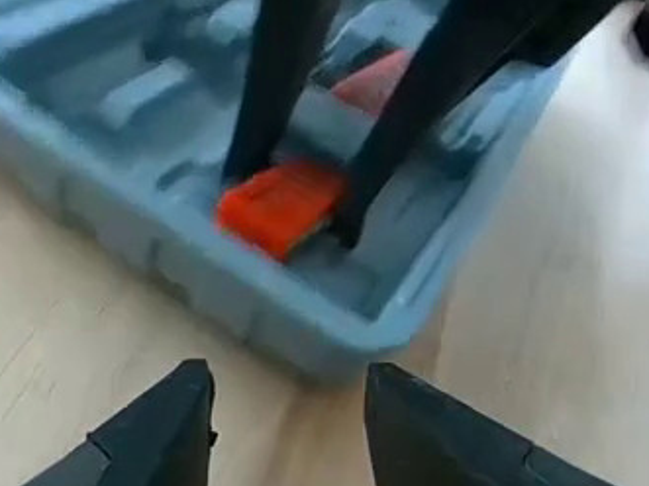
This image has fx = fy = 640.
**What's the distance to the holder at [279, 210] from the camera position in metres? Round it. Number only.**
0.16

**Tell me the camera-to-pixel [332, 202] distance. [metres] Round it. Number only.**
0.17

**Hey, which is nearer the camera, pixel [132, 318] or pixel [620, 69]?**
pixel [132, 318]

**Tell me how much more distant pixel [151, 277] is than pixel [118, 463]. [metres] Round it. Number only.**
0.08

